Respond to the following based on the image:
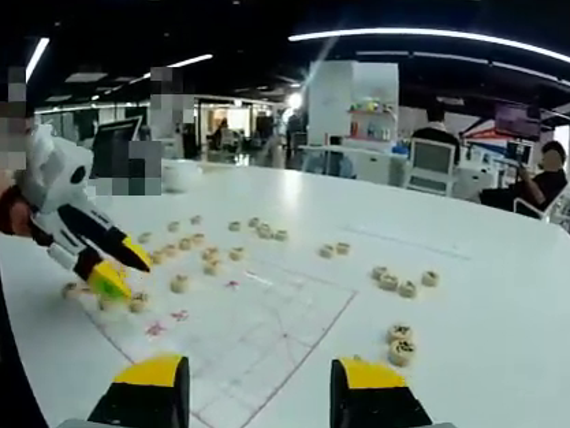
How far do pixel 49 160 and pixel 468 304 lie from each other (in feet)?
1.68

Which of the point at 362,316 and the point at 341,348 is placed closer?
the point at 341,348

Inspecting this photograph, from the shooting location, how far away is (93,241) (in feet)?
0.93

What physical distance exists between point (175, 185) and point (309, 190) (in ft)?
1.37

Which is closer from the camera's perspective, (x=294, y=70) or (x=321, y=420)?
(x=321, y=420)

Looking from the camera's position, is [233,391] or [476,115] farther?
[476,115]

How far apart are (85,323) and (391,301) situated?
14.05 inches

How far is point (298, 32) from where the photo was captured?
3.78 meters

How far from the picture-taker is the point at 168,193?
83.3 cm

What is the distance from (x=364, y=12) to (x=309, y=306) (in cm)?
395.3

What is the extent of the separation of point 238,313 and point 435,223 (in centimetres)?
54.8

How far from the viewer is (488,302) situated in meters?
0.31

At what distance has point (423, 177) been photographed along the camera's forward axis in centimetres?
253.5

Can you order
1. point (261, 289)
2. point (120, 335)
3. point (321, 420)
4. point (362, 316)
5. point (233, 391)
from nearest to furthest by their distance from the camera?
point (321, 420) → point (233, 391) → point (120, 335) → point (362, 316) → point (261, 289)

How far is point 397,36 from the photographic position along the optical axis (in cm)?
373.7

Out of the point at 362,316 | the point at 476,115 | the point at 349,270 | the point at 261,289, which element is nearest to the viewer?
the point at 362,316

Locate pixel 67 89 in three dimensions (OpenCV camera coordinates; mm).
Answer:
(-4435, -2680, 4316)

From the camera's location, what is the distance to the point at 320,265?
41.7cm

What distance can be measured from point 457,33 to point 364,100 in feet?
5.84

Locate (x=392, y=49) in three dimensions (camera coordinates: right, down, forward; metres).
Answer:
(1.996, -2.947, 4.331)

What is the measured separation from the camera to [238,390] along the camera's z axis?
0.19 meters

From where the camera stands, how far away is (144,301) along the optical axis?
11.27 inches

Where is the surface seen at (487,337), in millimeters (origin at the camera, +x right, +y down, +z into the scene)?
(233, 134, 244)
